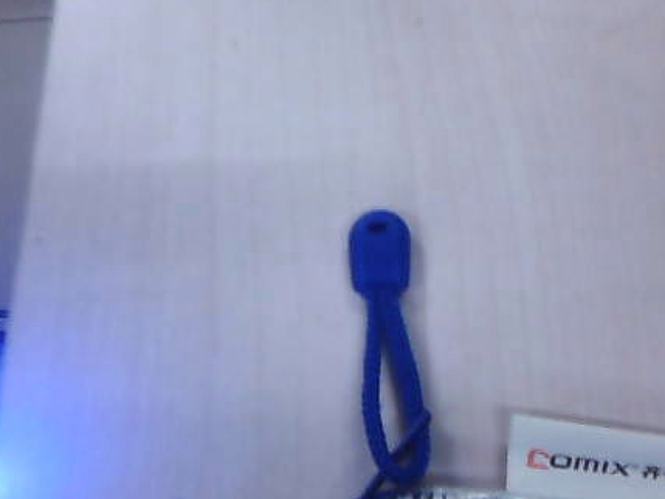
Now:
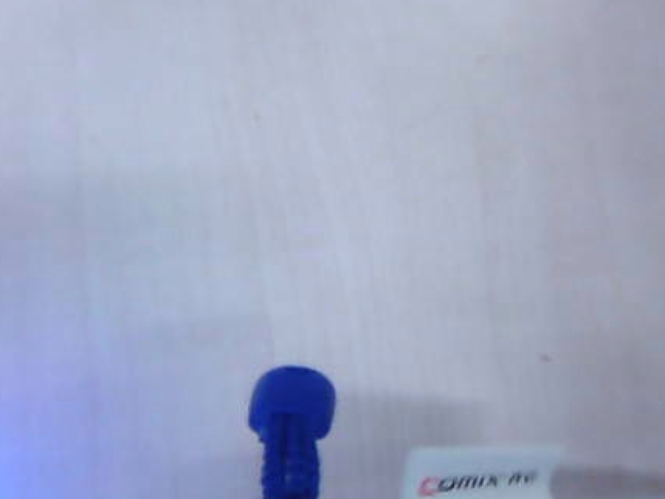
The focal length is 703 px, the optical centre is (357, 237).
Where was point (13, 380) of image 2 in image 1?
[126, 315]
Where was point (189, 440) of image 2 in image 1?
[318, 402]
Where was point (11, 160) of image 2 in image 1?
[139, 73]
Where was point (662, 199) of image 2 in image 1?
out of view
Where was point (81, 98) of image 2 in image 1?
[217, 6]
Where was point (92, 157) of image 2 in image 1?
[225, 72]
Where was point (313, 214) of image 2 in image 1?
[479, 145]
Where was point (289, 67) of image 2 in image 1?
out of view
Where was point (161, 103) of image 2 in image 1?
[306, 12]
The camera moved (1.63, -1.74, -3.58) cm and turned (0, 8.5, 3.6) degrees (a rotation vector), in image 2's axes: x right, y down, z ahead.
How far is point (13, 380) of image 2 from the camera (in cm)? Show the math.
Match in image 1: (126, 315)
Lens distortion: small
Without the rotation = (126, 315) rotated by (0, -8.5, -3.6) degrees = (10, 339)
Parallax in y = 339 - 380 = -41 px
Pixels from centre = 339 - 237 = 102 px
Depth = (focal length · move down - pixels from centre · move ahead) / parallax = (703 · (-1.74) - 102 · (-3.58)) / (-41) = (-1223.22 - (-365.16)) / (-41) = -858.06 / (-41) = 20.9 cm
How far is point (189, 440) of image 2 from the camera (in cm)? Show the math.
Match in image 1: (318, 402)
Lens distortion: small
Without the rotation = (318, 402) rotated by (0, -8.5, -3.6) degrees = (223, 411)
Parallax in x = 223 - 189 = 34 px
Pixels from centre = 223 - 357 = -134 px
Depth = (focal length · move right - pixels from centre · move ahead) / parallax = (703 · 1.63 - (-134) · (-3.58)) / 34 = (1145.89 - 479.72) / 34 = 666.17 / 34 = 19.6 cm
